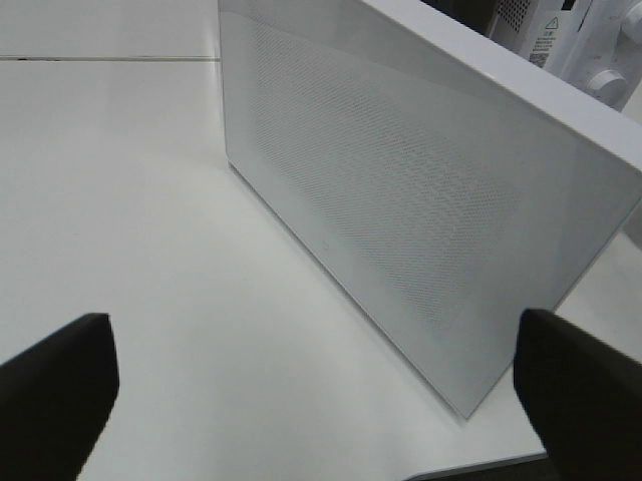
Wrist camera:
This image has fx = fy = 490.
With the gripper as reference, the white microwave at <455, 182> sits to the right.
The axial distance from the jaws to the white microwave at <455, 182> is 16 centimetres.
